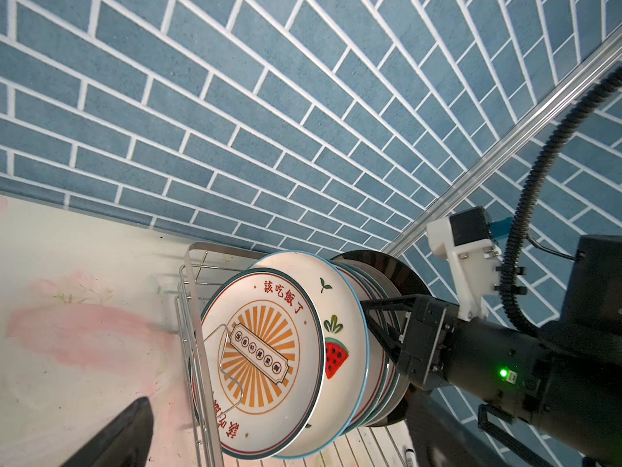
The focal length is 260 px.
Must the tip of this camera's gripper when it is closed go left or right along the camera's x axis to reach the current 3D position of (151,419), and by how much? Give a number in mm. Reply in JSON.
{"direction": "left", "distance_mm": 43}

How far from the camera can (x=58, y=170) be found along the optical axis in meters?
0.34

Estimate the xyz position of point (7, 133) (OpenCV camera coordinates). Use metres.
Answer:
(-0.380, -0.119, 0.293)

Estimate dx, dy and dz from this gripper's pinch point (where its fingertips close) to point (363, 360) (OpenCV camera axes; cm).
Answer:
(6.2, 5.6, 16.2)

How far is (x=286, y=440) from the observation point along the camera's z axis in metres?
0.22

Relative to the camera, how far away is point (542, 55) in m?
0.57

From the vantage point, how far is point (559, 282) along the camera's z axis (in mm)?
587

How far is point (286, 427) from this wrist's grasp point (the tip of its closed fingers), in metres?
0.18

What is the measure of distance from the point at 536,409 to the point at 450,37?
0.49 m

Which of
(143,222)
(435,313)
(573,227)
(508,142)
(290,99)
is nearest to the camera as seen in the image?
(435,313)

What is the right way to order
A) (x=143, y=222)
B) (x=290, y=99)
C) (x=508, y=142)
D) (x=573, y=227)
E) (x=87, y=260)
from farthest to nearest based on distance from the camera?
1. (x=508, y=142)
2. (x=573, y=227)
3. (x=143, y=222)
4. (x=290, y=99)
5. (x=87, y=260)

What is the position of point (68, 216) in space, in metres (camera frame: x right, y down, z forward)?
(-0.355, -0.024, 0.343)

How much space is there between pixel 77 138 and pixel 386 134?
50.9 centimetres

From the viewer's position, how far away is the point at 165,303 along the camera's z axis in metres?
0.35

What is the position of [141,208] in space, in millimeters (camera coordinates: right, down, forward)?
(-298, -41, 429)

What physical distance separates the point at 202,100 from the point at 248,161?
4.53 inches

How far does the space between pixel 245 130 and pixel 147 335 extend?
0.31 metres

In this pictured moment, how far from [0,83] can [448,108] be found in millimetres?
679

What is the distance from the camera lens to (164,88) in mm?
337

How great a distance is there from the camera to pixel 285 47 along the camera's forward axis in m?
0.37

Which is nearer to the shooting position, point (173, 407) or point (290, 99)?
point (173, 407)

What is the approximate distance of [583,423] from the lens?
162mm

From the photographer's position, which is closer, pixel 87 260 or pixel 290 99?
pixel 87 260

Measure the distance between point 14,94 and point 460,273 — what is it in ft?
1.67

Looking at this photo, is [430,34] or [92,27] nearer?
[92,27]

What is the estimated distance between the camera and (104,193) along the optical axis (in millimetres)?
387

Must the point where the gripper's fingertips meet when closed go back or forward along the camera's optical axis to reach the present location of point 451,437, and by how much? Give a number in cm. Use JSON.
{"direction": "back", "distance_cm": 1.7}
